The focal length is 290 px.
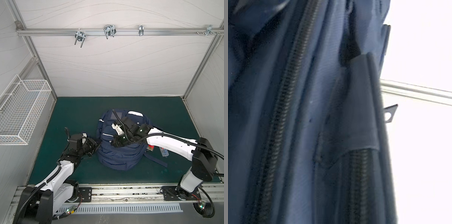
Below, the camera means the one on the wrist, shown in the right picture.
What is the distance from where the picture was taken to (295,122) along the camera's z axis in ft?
0.322

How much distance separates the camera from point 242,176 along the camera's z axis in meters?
0.091

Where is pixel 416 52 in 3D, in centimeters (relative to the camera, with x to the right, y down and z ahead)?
(18.0, -13.5, 83.5)

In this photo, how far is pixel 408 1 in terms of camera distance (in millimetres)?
714

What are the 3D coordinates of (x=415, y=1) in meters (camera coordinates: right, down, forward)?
(0.147, -0.214, 0.706)

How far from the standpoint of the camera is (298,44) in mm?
103

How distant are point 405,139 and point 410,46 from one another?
0.238m

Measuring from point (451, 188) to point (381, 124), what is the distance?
2.587 ft

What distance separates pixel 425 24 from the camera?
29.71 inches

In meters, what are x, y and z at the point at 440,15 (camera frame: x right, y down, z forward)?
(0.200, -0.187, 0.722)

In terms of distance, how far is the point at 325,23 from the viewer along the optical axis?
112 millimetres

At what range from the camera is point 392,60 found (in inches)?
34.85

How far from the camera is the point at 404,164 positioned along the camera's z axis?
2.843ft

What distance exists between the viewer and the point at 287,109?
0.097m
